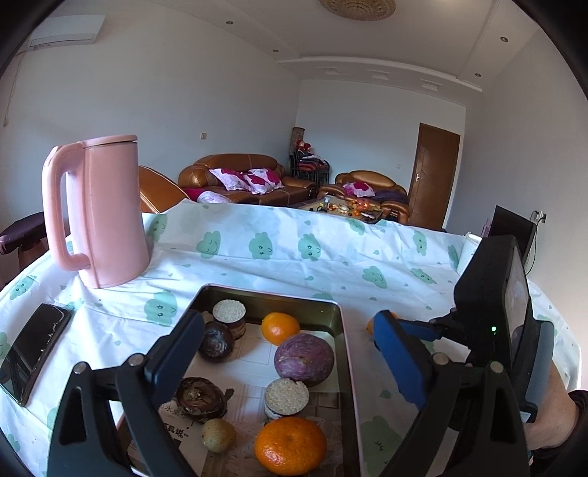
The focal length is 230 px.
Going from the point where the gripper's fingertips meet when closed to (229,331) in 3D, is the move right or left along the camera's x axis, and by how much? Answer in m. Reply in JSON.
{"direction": "left", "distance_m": 0.054}

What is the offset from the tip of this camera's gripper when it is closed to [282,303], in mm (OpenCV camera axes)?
(-5, 20, 102)

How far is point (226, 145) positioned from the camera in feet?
9.589

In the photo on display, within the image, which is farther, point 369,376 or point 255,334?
point 255,334

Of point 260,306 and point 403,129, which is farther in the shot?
point 403,129

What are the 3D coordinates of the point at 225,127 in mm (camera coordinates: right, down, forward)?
(-885, -1776, 2783)

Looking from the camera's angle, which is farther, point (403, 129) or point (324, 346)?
point (403, 129)

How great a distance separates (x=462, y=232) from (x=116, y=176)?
411.0cm

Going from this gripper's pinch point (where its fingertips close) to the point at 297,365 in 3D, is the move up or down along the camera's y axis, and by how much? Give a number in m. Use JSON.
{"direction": "down", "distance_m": 0.052}

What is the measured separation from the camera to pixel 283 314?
0.222 metres

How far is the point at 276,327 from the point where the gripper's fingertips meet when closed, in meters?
0.088

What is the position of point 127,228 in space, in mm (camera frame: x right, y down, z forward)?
(-233, -33, 266)

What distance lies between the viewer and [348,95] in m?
3.649

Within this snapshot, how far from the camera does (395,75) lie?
8.846 ft

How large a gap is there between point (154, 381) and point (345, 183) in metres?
4.142

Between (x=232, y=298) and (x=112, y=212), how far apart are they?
0.207m

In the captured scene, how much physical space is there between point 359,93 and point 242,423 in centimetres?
497.0

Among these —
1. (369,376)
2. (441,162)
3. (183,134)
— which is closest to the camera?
(369,376)

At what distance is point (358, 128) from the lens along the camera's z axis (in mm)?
3820

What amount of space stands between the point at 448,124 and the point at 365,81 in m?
1.859

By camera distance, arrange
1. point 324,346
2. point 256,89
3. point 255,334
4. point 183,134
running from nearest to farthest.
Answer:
point 324,346, point 255,334, point 183,134, point 256,89

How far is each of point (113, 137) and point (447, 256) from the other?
70.7cm

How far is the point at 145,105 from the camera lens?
1.635m

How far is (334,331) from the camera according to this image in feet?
0.749

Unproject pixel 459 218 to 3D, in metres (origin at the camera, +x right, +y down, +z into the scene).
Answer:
(3.024, -0.574, 3.079)

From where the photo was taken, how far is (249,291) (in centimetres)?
22.9

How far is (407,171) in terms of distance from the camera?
367.4 cm
